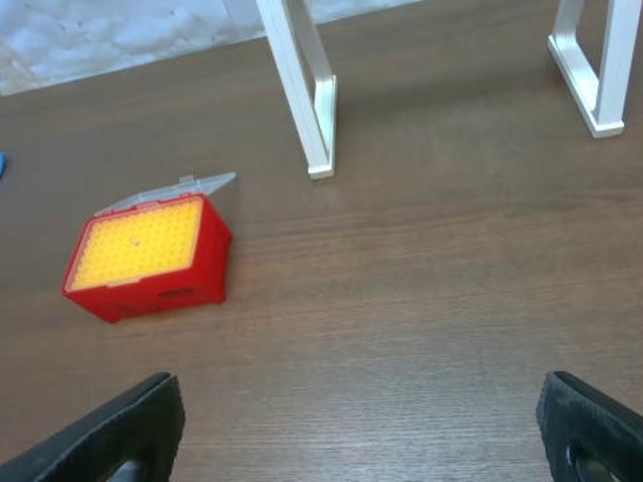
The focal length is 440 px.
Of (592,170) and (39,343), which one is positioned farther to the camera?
(39,343)

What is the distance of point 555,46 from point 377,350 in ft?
1.281

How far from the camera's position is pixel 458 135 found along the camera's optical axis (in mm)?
447

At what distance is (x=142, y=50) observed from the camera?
72.0 cm

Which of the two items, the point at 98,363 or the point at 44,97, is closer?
the point at 98,363

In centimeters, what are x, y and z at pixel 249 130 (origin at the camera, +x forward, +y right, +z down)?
(55.1, -8.7, -13.6)

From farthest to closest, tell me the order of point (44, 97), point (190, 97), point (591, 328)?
point (44, 97)
point (190, 97)
point (591, 328)

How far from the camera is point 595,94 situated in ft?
1.324

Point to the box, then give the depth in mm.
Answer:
(148,257), 386 mm

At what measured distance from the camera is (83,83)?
2.450 feet

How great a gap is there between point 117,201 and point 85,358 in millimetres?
199

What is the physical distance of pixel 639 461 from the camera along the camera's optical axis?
61mm

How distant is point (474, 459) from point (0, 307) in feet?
1.600

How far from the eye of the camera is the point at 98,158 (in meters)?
0.604

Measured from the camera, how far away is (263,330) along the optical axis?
378 mm

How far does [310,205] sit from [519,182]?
203 mm

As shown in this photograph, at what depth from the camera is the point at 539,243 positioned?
35.1 cm

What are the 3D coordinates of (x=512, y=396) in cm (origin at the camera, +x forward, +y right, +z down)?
(29.1, 13.2, 10.8)
